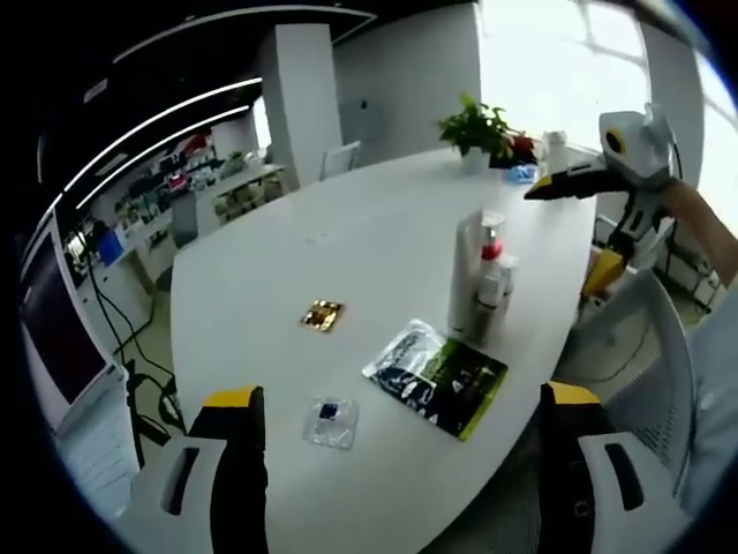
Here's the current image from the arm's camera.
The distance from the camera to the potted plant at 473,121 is 0.897 meters.
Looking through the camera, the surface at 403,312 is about 0.386 meters away.
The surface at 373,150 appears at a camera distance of 2.954 meters.
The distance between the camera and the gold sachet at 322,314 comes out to 0.399 meters.
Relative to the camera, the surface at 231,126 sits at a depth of 3.562 meters.
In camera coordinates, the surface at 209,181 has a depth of 3.446 meters.
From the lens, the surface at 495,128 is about 0.880 meters away.
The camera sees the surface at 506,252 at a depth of 0.489 meters.
